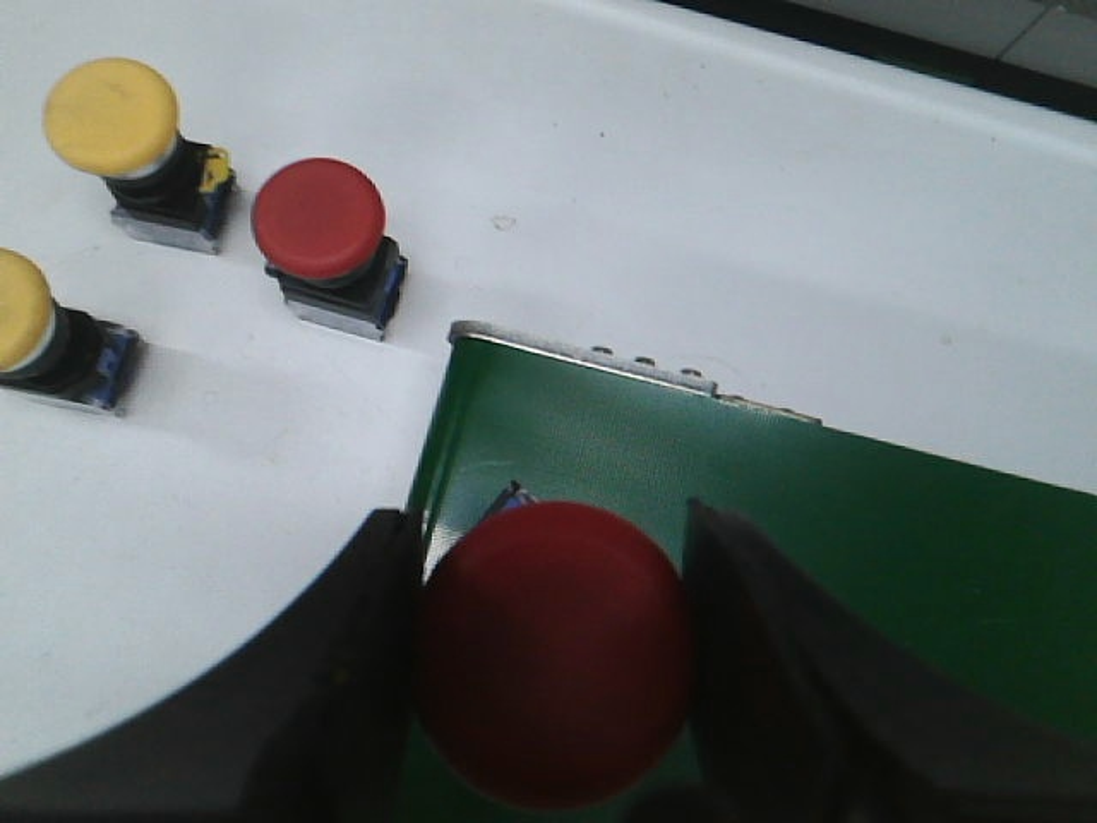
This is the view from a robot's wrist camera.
Q1. If the photo were cut along a vertical line running between the round yellow plastic push button at (112, 110) and the red button at (317, 213), which piece would hold the round yellow plastic push button at (112, 110), the left or right one?
A1. left

Q2. To fix the centring error on the red button at (317, 213), should the camera be rotated left or right?
A2. left

